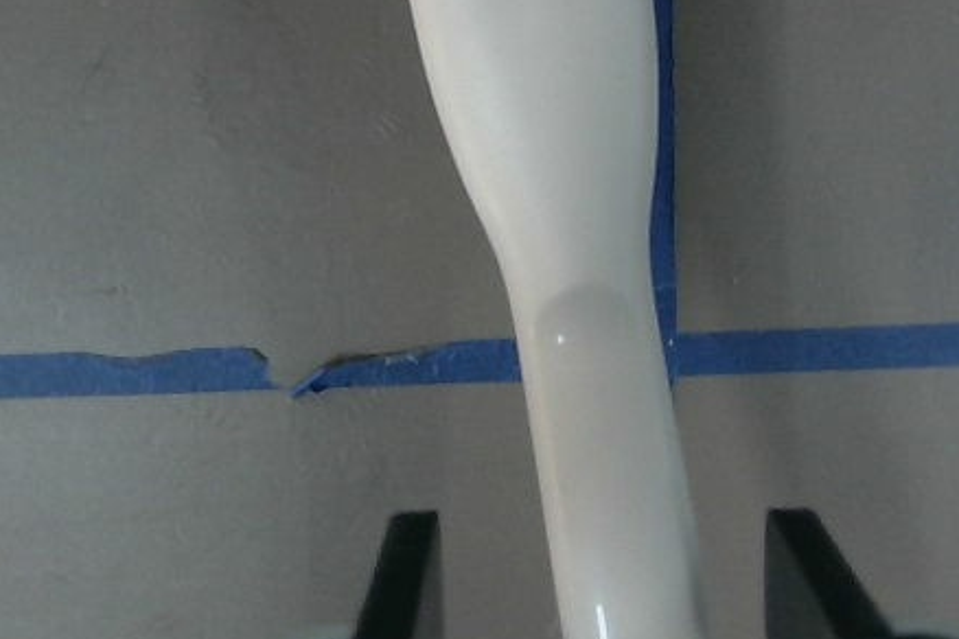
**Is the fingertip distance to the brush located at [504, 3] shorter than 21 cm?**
yep

